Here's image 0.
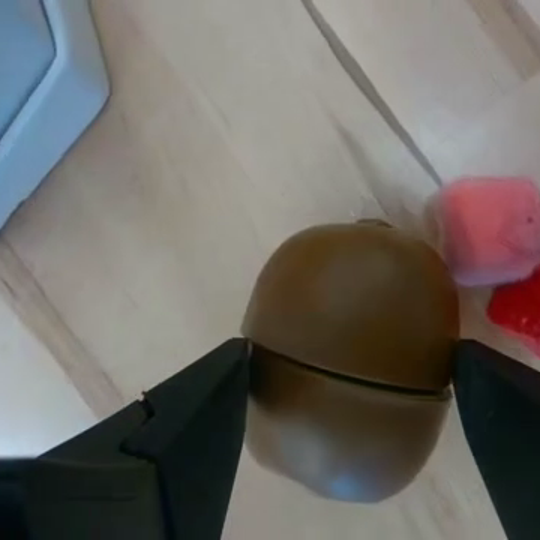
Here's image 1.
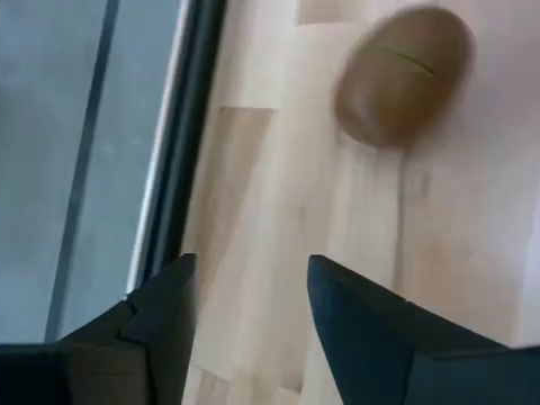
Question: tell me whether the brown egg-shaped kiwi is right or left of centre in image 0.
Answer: right

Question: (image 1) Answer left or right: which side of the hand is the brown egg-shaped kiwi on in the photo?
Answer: right

